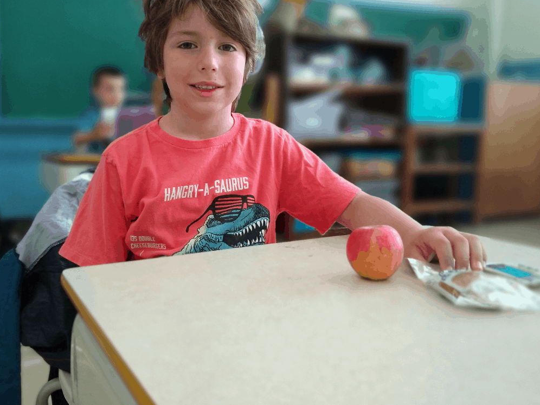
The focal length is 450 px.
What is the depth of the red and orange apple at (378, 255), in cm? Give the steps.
Edge pixels: (346, 252), (403, 252)
True span ≈ 6.8 cm
Span in the image = 403 − 346 = 57 px
Distance from the camera = focal length × true span / span in the image = 450 × 6.8 / 57 = 53.7 cm
